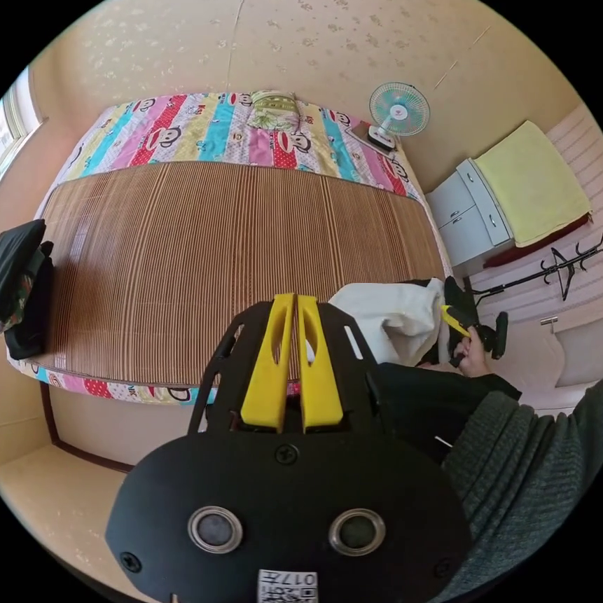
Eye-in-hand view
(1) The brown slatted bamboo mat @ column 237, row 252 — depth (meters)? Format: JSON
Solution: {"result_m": 0.544}
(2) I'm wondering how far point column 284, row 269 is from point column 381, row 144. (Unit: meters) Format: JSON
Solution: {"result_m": 1.055}
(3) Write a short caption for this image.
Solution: Gripper above clothes on a bed
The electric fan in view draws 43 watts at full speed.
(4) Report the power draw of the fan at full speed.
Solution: 43 watts
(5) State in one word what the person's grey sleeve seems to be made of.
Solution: knit
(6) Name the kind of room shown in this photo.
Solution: a bedroom
